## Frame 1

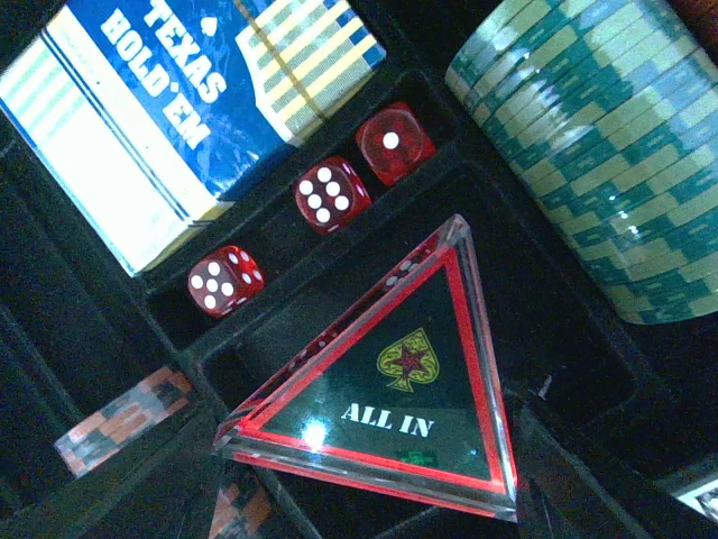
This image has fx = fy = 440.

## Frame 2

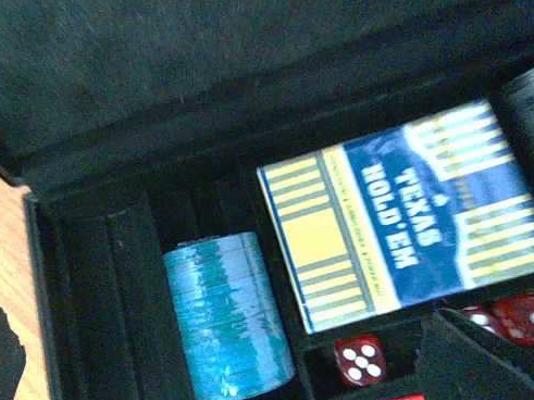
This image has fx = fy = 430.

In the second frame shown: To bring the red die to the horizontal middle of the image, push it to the left.
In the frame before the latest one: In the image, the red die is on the left.
